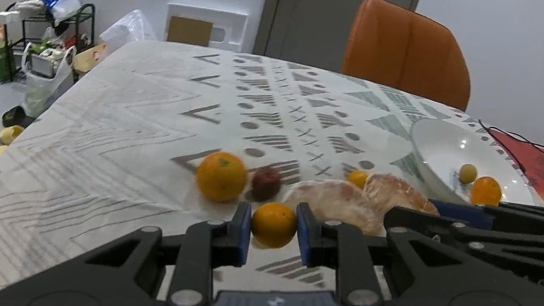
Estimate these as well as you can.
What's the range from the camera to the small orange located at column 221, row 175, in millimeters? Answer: Approx. 215 mm.
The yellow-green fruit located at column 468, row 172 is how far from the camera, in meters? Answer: Approx. 0.324 m.
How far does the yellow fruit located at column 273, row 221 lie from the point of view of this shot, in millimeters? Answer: Approx. 129 mm.
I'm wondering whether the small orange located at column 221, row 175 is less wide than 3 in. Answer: Yep.
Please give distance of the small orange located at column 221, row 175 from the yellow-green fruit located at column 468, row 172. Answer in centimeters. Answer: Approx. 30.5 cm.
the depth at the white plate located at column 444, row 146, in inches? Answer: Approx. 14.8 in.
